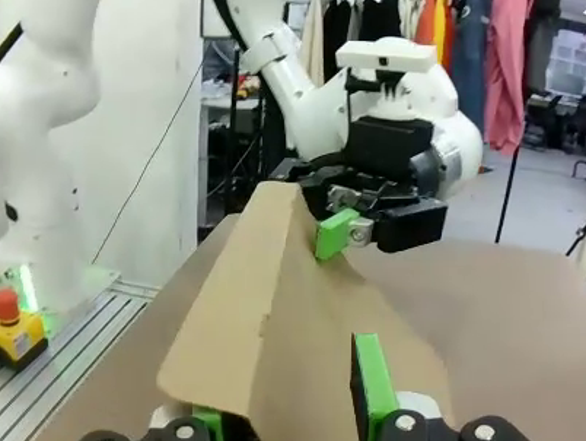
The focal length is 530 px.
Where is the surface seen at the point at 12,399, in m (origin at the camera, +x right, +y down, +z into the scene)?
(-0.359, 0.230, 0.587)

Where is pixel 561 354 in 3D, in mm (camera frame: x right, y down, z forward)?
(309, 154, 543)

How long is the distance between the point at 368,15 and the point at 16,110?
1417 mm

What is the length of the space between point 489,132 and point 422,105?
152.7cm

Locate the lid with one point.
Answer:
[270,320]

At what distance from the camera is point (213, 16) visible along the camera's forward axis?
3.946 feet

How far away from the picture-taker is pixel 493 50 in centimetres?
171.1

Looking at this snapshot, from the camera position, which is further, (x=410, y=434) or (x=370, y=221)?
(x=370, y=221)

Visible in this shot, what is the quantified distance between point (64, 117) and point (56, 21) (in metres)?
0.15

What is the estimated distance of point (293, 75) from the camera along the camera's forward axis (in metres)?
0.53

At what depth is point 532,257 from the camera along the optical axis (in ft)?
2.62

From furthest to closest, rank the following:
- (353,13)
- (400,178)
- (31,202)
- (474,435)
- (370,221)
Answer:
(353,13) → (31,202) → (400,178) → (370,221) → (474,435)

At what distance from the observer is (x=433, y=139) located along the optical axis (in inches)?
17.59

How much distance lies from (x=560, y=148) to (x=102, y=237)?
4.92 m

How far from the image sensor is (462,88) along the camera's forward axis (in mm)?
1646

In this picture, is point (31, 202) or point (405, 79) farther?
point (31, 202)

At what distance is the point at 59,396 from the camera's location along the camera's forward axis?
2.013ft

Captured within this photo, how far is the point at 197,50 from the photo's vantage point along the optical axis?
6.048 ft
